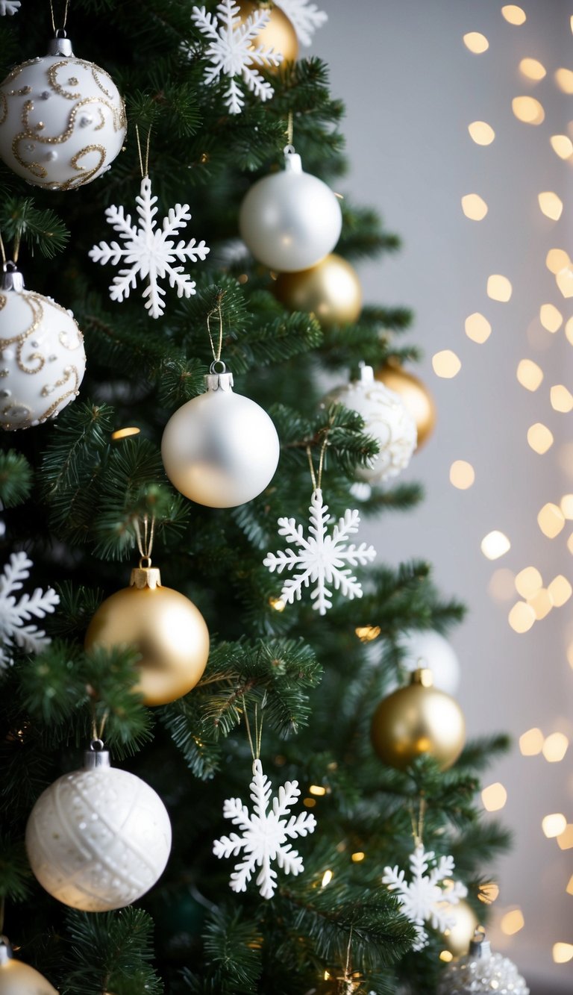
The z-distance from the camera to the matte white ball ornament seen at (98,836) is 62.8 centimetres.
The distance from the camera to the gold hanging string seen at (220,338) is 72.1 centimetres.
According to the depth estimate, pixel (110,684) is 60.9 centimetres from the camera.
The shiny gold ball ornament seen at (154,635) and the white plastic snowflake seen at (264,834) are 13.7 centimetres apart.
